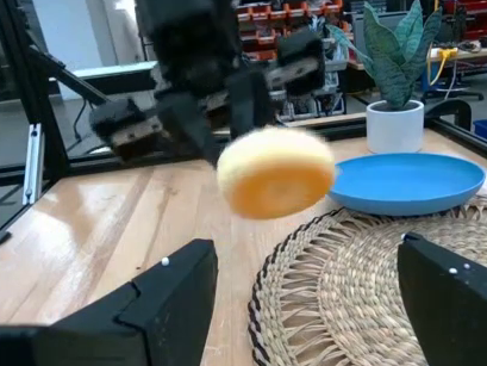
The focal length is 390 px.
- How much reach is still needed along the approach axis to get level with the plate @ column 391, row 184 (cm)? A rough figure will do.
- Roughly 39cm.
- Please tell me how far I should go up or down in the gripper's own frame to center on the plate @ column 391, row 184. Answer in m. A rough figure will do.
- You'd move 0.13m down.
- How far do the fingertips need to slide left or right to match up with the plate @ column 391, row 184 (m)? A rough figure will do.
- Close to 0.15m right.
